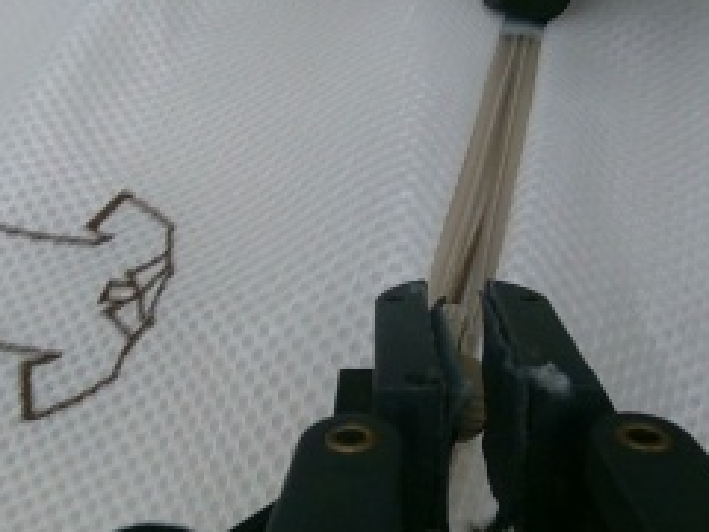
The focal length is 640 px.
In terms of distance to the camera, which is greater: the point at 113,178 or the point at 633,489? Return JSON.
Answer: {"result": "point at 113,178"}
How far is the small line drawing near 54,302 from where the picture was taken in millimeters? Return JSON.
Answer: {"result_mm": 171}
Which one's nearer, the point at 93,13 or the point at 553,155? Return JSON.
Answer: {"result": "point at 553,155"}
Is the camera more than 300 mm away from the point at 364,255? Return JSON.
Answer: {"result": false}
